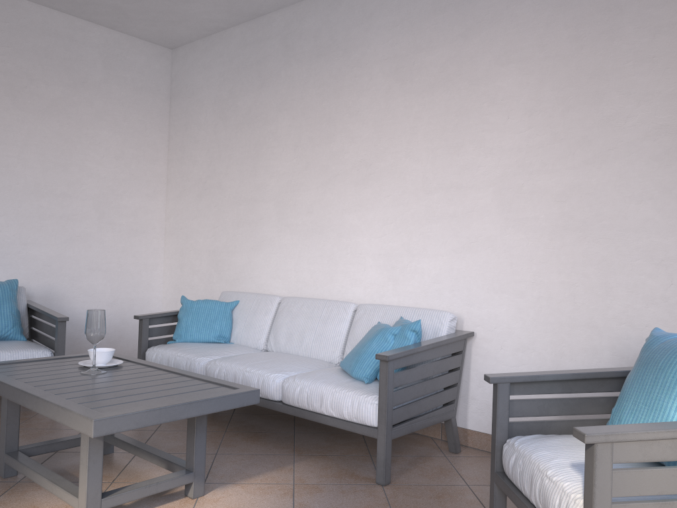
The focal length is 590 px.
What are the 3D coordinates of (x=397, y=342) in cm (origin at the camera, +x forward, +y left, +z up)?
(295, -29, -45)

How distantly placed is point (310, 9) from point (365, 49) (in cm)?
66

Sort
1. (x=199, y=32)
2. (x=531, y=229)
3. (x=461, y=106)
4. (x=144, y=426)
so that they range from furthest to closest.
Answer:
(x=199, y=32) → (x=461, y=106) → (x=531, y=229) → (x=144, y=426)

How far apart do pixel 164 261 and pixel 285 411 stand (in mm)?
2704

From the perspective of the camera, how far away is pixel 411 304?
3.56m

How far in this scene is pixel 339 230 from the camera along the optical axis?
3.96 metres

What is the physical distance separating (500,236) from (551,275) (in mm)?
352

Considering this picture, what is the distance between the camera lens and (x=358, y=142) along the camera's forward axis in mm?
3875

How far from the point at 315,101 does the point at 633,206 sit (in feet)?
7.37

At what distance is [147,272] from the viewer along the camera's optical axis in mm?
5213

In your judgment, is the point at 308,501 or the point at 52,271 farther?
the point at 52,271

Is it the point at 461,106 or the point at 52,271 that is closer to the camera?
the point at 461,106

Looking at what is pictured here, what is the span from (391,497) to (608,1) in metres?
2.55

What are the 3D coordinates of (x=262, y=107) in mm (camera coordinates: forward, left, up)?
(4513, 583, 1127)

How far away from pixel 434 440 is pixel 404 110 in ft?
6.53

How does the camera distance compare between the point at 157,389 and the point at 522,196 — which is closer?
the point at 157,389

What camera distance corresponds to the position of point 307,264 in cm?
415

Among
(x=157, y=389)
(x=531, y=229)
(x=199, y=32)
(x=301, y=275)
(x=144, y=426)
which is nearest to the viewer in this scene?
(x=144, y=426)

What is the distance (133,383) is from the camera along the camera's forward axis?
2456mm

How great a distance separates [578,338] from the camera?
2.91 meters

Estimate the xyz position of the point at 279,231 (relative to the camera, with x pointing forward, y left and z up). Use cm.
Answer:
(434, 43, 16)

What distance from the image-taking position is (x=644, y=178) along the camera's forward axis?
2.74 m

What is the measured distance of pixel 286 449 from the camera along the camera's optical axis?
3.13 m
